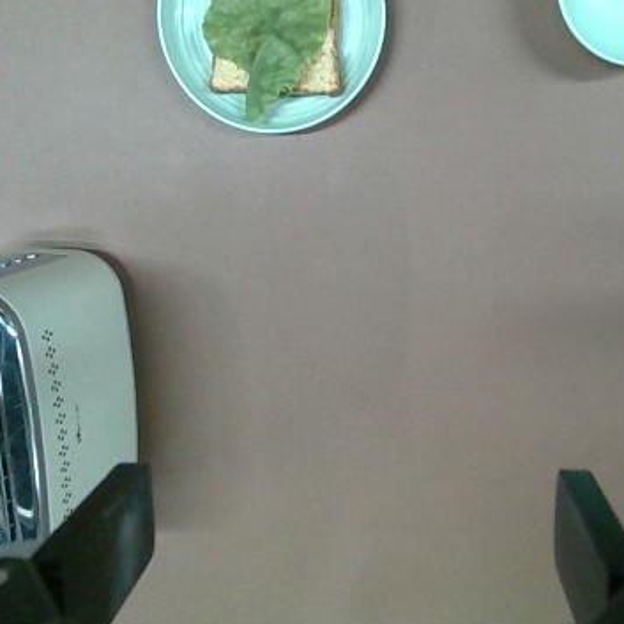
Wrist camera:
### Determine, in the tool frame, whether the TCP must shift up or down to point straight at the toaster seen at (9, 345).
down

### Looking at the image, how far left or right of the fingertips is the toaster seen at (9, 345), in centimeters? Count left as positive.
26.5

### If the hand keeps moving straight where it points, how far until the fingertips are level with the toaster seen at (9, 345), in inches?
12.4

